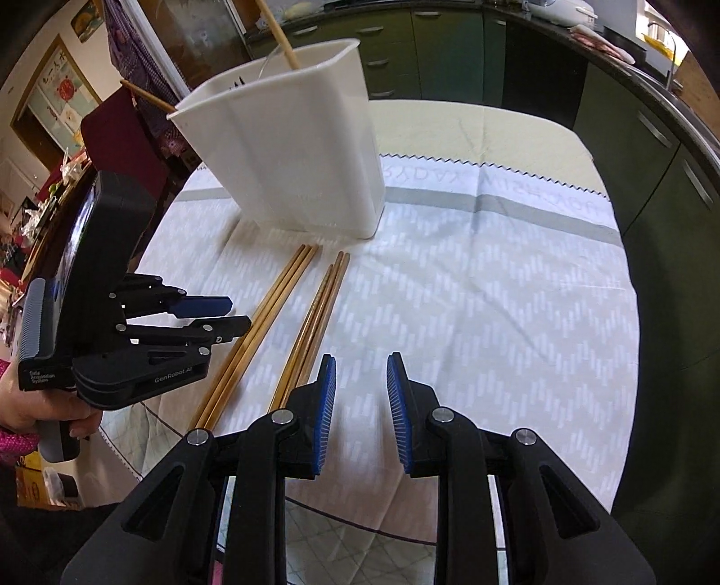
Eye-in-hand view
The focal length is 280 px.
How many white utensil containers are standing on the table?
There is one white utensil container on the table.
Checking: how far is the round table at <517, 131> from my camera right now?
0.272 m
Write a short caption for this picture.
Two grippers reach over a kitchen table with chopsticks and a white utensil container.
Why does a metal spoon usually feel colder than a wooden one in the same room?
Metal conducts heat away from your hand faster than wood does, so it feels colder even at the same temperature.
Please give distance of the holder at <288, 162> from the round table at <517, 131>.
0.305 m
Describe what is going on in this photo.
Two hand-held grippers are held over a table covered with a pale patterned cloth, where some wooden chopsticks lie beside a white container of utensils. A person's hand is holding the gripper on the left. Behind the table are dark green kitchen cabinets with a dark countertop.
